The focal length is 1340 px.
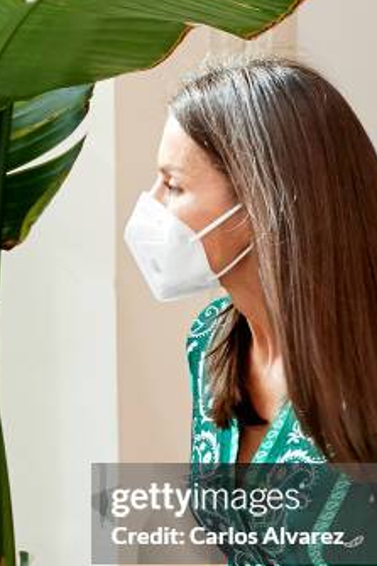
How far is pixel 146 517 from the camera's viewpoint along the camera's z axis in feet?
7.22

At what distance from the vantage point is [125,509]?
2159 millimetres

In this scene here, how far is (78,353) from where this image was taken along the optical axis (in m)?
2.19

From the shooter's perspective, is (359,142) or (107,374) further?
(107,374)

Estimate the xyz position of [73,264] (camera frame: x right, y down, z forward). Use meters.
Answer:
(-0.19, -0.03, 2.18)

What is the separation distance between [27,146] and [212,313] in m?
0.29

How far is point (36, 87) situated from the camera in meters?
1.22

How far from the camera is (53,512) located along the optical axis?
2.25m

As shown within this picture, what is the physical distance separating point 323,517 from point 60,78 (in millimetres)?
478

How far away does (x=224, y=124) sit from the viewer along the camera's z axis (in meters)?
1.32

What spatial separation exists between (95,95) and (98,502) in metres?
0.65

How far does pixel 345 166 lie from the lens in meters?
1.28

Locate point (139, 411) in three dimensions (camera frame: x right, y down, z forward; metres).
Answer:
(-0.08, 0.21, 2.14)

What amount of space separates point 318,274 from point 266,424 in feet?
0.77

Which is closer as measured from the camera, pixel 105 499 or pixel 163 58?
pixel 163 58

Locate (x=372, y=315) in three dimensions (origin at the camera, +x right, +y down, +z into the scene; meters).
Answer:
(0.17, 0.03, 1.24)

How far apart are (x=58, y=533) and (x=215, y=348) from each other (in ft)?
2.85

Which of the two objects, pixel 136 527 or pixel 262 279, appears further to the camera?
pixel 136 527

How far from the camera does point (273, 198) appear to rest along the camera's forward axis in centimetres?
127

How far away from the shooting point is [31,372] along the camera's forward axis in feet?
7.38

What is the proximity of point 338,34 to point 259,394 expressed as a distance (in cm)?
106
